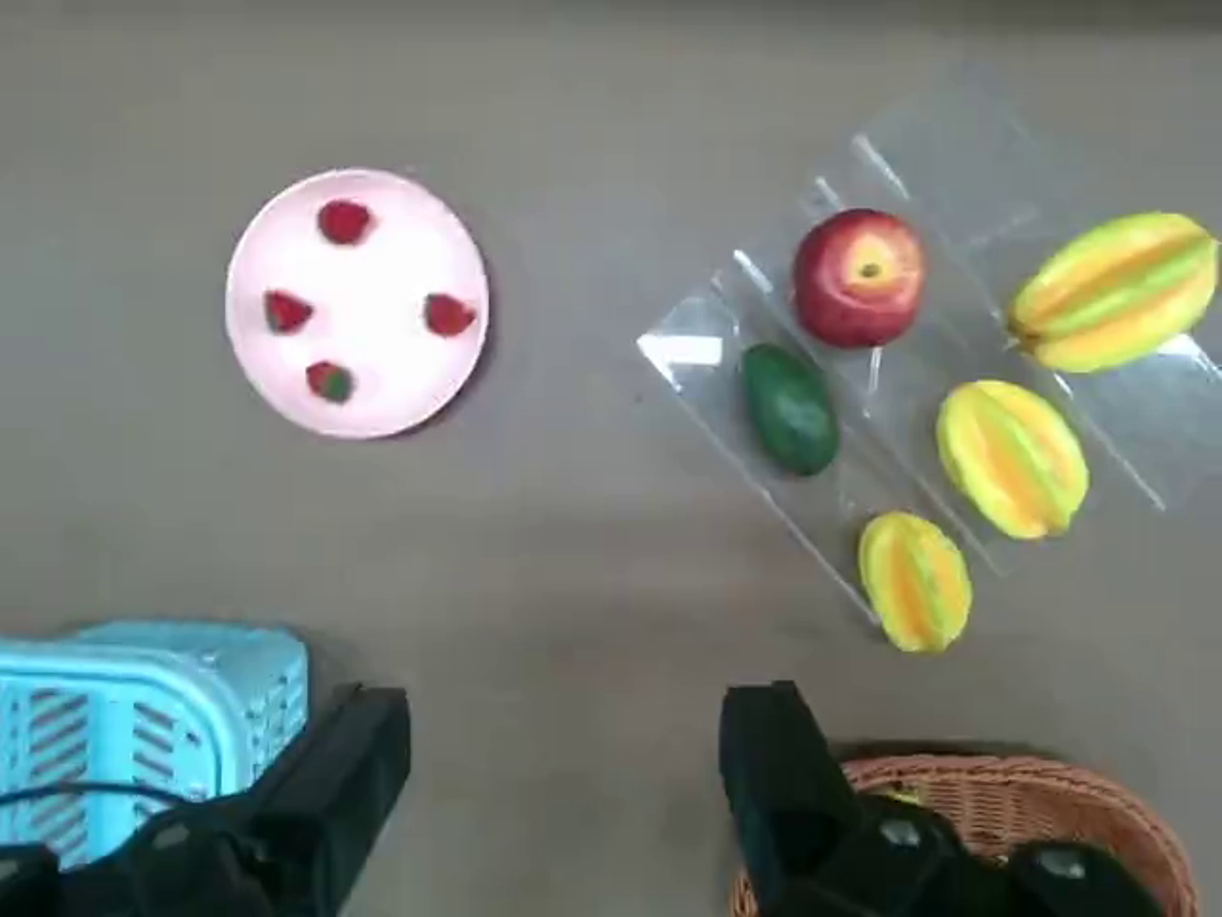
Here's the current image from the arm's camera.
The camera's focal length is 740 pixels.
how long is the thing, the green fruit
No need to be exact. Reply in plain English.

At full length, the green fruit measures close to 4 inches.

Grasp planning: width of the green fruit? No need to be exact. Reply in plain English.

To fit around the green fruit, the fingers should spread 2 inches.

Could you estimate how far the red apple is from the camera? No need to be exact. Reply in plain English.

The distance from the camera to the red apple is 16 inches.

camera to the green fruit distance pls
No need to be exact. Reply in plain English.

In camera coordinates, the green fruit has a depth of 19 inches.

What's the length of the vector from the red apple at (x=860, y=276) to the green fruit at (x=791, y=407)? No need to be exact. Reply in plain English.

The segment joining the red apple and the green fruit has a length of 4 inches.

